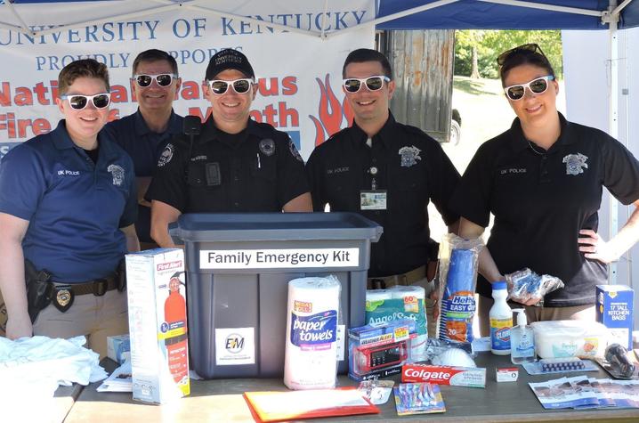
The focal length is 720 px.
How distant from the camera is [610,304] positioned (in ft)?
7.20

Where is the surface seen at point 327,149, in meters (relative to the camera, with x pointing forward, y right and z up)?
(3.38, 0.04, 0.29)

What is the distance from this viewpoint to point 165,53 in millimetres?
3699

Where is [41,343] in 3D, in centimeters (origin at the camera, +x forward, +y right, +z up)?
(205, -79, -37)

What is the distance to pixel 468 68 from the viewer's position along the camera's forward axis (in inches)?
891

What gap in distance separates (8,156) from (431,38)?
24.1 feet

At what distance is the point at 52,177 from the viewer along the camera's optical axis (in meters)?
2.75

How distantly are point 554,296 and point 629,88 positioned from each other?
5.61 ft

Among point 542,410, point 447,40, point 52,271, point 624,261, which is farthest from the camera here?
point 447,40

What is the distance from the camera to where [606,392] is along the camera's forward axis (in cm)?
186

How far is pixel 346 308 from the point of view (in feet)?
6.53

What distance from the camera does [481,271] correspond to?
2.83 meters

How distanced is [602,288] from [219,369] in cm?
119

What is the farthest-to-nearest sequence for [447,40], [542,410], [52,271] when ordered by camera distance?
[447,40], [52,271], [542,410]

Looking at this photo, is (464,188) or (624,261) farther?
(624,261)

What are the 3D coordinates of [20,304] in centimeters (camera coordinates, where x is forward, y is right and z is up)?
(267, -110, -34)

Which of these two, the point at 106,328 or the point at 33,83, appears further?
the point at 33,83

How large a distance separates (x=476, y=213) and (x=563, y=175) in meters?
0.37

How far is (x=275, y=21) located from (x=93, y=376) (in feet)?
8.93

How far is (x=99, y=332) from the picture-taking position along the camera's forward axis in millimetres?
2994

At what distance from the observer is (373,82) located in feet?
10.5

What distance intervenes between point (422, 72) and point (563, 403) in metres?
7.99

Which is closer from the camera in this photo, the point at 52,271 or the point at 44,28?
the point at 52,271
